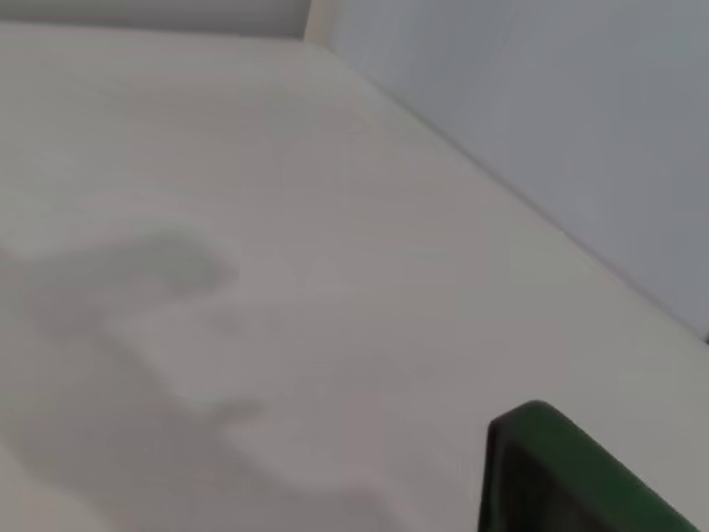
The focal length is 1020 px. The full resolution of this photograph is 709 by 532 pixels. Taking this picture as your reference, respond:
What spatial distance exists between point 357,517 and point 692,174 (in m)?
0.247

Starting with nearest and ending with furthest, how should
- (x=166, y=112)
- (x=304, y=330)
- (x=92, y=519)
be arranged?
(x=92, y=519), (x=304, y=330), (x=166, y=112)

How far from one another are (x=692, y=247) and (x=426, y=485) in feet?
0.668

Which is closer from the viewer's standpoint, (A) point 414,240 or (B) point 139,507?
(B) point 139,507

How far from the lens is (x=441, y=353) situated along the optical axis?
16.88 inches

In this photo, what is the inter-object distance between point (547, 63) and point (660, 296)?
0.469 ft

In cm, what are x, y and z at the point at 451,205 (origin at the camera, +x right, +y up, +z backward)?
(5.4, 3.4, -56.2)

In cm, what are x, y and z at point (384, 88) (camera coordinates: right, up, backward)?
(2.0, 11.9, -68.3)

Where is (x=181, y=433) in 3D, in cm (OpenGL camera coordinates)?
(-5.9, -5.7, -35.1)

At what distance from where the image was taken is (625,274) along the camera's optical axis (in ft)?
1.698

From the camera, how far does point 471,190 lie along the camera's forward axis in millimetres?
585

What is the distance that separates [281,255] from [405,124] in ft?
0.686

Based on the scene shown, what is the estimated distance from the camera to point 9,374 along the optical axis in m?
0.359

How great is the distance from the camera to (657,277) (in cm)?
50.1

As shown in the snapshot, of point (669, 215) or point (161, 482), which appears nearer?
point (161, 482)

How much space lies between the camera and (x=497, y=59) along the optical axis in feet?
1.931

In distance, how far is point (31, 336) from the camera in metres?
0.380

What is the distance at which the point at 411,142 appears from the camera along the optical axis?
62.9 cm

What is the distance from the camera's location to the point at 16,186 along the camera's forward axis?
1.555 feet

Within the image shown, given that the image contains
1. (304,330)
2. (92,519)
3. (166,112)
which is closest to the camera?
(92,519)

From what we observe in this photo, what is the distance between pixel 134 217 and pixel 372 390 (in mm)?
151

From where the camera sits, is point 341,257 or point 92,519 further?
point 341,257

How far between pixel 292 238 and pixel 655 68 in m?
0.193
